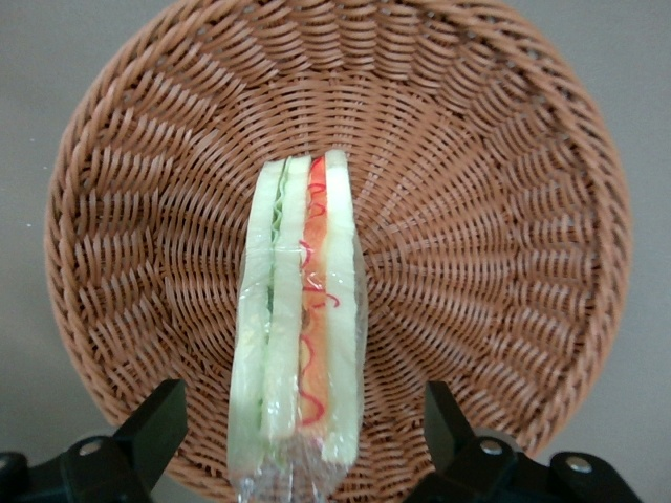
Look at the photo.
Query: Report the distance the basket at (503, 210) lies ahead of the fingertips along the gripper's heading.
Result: 8.7cm
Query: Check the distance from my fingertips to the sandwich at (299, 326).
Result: 2.7cm
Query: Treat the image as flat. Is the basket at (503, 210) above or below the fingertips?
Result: Above
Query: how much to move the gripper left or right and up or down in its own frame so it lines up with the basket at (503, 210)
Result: Right: 11.0cm and up: 6.6cm
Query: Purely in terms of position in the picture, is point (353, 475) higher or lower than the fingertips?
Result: Lower
